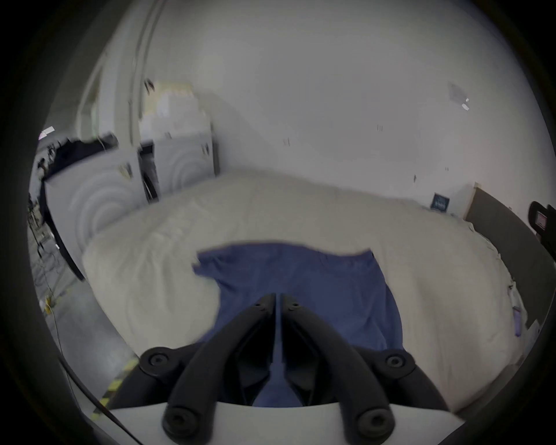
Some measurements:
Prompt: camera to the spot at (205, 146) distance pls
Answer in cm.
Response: 112.1 cm

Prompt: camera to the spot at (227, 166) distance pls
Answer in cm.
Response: 134.9 cm

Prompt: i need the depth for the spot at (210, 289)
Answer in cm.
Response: 33.0 cm

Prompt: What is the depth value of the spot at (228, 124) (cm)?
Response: 115.8 cm

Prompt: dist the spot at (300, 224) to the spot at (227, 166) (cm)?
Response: 106.1 cm

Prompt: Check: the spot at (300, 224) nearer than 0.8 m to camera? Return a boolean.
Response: true

